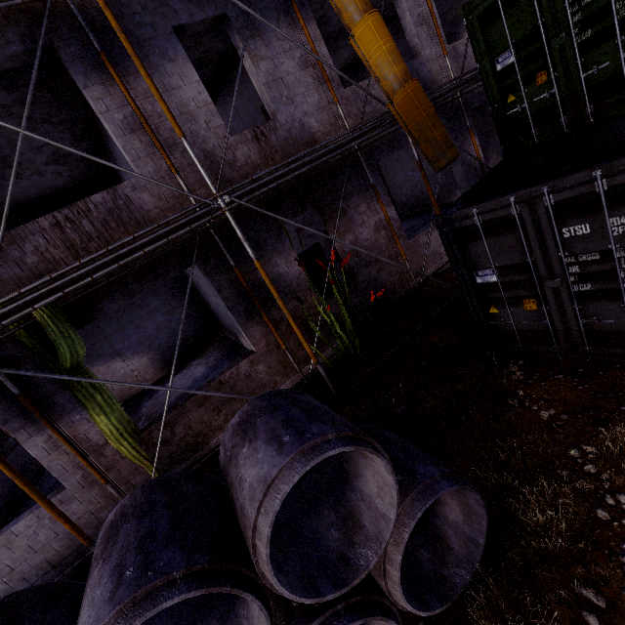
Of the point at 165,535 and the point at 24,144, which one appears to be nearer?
the point at 165,535

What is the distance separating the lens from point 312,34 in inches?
274

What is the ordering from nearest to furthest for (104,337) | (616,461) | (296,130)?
(616,461), (296,130), (104,337)

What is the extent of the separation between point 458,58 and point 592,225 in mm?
8454

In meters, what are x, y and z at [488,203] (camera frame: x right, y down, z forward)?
(2.29, -1.41, 4.05)

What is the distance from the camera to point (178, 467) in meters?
6.25

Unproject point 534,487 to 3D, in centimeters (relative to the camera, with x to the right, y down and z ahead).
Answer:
(217, 171, 305)

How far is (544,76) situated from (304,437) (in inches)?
261

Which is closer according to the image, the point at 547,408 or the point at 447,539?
the point at 447,539

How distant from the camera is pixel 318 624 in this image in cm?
221

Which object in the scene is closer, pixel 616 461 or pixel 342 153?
pixel 616 461

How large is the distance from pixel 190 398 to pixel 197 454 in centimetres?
119

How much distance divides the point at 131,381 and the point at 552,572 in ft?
45.6

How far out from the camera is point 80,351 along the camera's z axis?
17.0 feet

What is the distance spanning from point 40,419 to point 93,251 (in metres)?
2.86

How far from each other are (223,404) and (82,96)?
7.79 metres

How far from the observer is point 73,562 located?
5.39 metres

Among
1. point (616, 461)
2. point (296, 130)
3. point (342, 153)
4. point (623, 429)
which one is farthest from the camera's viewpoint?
point (342, 153)

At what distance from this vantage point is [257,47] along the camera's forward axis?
644 centimetres

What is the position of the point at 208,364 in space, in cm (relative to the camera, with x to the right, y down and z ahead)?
(-381, 191, 1145)

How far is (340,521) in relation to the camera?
9.34 ft

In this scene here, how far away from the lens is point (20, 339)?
504 centimetres

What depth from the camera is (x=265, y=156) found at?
6648mm
